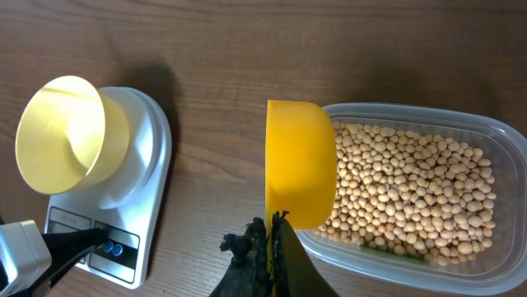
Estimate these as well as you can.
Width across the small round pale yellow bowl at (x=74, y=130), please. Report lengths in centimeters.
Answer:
11.6 cm.
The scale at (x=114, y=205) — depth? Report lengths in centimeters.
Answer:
29.8 cm.
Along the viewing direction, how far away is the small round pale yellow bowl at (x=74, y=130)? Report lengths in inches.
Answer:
12.3 in.
